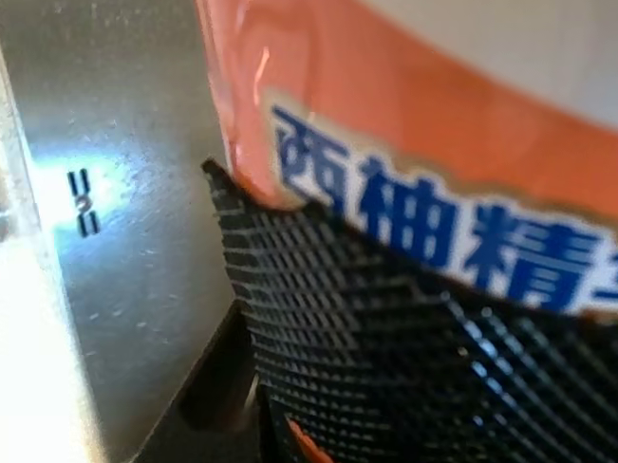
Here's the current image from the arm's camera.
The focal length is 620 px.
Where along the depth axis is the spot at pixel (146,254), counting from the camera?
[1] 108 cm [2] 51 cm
2
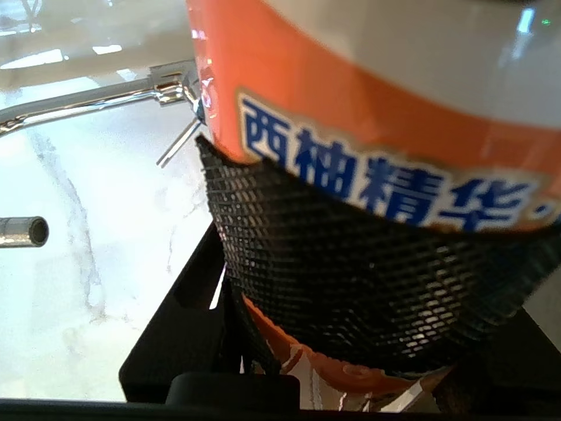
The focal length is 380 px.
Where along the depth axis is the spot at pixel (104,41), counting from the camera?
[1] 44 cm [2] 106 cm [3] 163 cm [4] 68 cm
1
